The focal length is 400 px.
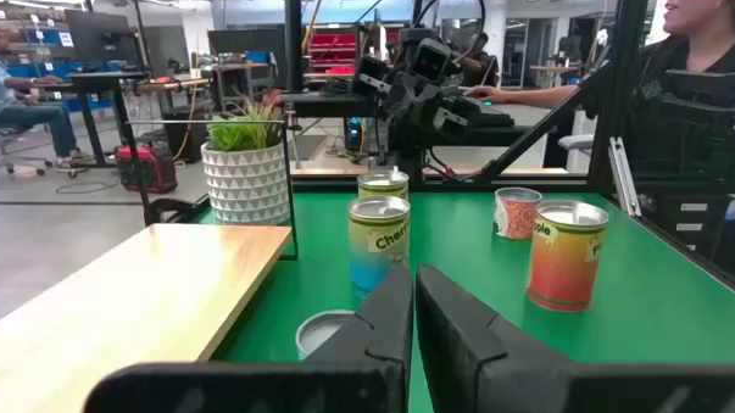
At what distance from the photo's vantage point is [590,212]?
1.318 feet

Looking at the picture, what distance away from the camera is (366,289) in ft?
1.45

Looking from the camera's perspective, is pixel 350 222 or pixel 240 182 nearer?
pixel 350 222

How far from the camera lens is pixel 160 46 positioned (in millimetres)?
4444

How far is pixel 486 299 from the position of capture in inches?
17.07

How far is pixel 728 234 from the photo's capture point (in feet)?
2.27

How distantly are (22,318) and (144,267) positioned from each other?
0.11 meters

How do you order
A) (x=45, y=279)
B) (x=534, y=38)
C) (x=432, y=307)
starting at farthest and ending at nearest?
(x=534, y=38) > (x=45, y=279) > (x=432, y=307)

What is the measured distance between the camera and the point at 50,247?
104.08 inches

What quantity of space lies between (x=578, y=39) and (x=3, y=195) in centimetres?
562.9

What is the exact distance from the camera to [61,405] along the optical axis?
26.4 cm

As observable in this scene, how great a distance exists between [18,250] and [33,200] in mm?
1184

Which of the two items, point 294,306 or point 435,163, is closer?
point 294,306

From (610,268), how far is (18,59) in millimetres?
5845

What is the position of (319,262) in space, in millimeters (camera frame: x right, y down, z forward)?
(-63, 75, 526)

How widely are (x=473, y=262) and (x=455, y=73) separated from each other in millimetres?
283

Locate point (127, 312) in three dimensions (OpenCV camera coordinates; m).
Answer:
(-0.216, 0.096, 0.356)

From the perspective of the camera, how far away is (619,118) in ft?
2.29

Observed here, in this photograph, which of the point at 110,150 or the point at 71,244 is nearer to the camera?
the point at 71,244

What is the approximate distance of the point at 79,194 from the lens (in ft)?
11.95

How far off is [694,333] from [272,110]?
0.60m

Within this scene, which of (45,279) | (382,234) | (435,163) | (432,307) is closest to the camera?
(432,307)

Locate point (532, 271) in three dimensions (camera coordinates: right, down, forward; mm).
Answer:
(178, 70, 420)
